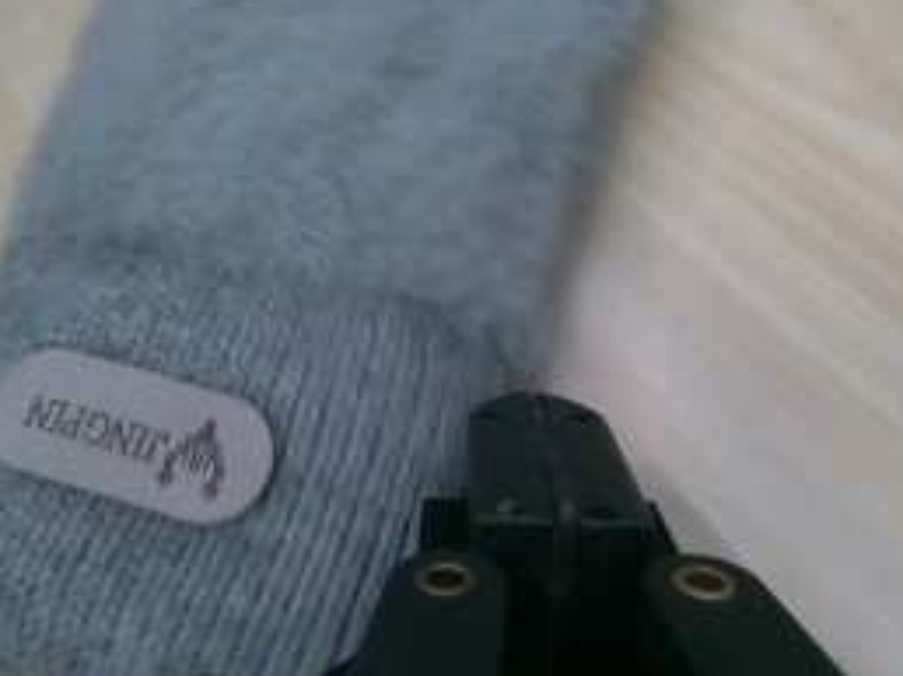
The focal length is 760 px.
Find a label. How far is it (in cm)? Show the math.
Position in the image: (131, 439)
Endpoints: (112, 496), (150, 372)
Size in pixels = √((150 - 112)² + (496 - 372)²) = 130 px
Actual size ≈ 1.7 cm
Distance = focal length × actual size / size in pixels = 760 × 1.7 / 130 = 9.9 cm
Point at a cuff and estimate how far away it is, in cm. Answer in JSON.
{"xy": [292, 506], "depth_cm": 9.4}
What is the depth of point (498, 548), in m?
0.07
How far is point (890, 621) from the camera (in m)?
0.11
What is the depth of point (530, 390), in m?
0.11
